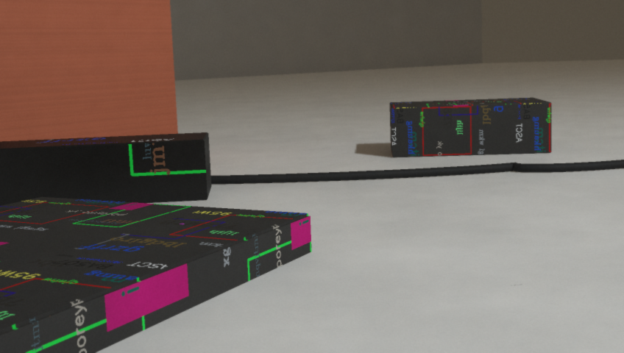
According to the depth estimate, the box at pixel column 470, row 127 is 64 cm from the camera.
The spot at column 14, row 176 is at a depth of 47 cm.
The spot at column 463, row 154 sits 64 cm from the camera.
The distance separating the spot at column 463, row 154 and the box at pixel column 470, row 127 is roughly 2 cm.
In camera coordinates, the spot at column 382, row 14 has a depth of 482 cm.
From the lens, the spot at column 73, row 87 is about 67 cm away.
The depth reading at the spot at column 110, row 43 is 70 cm.
